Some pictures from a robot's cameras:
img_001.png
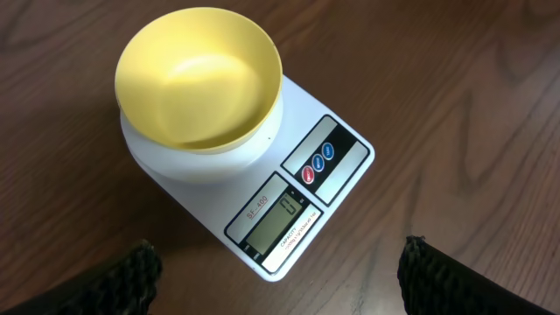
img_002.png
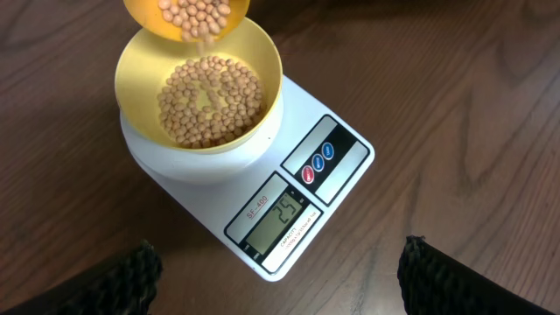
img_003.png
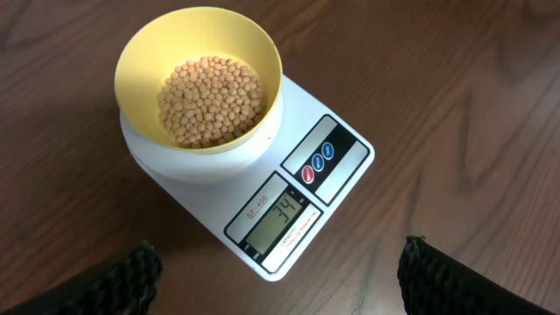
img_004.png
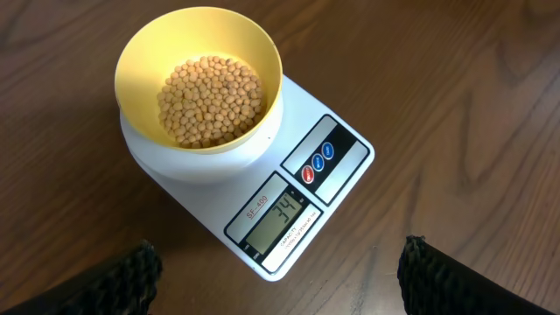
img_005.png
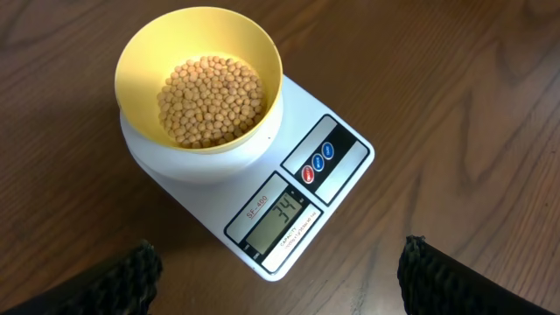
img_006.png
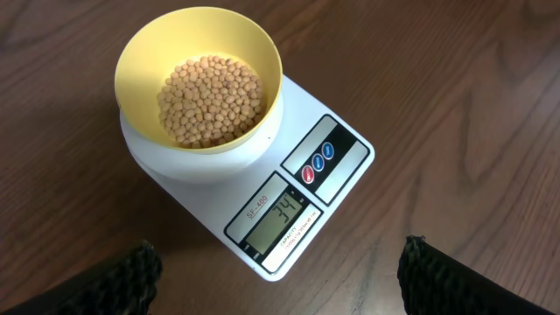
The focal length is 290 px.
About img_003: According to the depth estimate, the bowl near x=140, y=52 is 8.5 inches from the camera.
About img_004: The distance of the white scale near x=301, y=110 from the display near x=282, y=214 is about 3.8 inches.
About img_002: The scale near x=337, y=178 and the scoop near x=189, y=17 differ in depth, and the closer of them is the scoop.
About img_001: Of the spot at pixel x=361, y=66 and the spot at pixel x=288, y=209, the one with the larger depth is the spot at pixel x=361, y=66.
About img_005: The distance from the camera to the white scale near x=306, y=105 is 10.5 inches.
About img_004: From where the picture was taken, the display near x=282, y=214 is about 9.5 inches away.
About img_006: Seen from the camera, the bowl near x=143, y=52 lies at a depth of 8.6 inches.
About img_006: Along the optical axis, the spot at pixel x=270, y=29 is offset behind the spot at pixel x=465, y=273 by 9.8 inches.
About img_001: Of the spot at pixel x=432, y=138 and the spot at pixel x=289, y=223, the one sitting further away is the spot at pixel x=432, y=138.
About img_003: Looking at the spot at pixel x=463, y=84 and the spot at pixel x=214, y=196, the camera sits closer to the spot at pixel x=214, y=196.
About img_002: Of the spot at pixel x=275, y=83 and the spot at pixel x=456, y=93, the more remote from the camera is the spot at pixel x=456, y=93.
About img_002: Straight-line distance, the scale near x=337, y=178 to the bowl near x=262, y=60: 4.7 inches.
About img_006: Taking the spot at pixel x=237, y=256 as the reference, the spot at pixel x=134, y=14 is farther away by 2.9 inches.
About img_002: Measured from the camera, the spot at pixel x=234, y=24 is 6.7 inches away.
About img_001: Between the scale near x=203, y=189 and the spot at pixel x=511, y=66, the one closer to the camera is the scale near x=203, y=189.
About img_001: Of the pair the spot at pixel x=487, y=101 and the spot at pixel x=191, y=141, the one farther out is the spot at pixel x=487, y=101.
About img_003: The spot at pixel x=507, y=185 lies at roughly 10.9 inches from the camera.
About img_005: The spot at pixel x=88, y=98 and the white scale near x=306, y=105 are 8.7 inches apart.
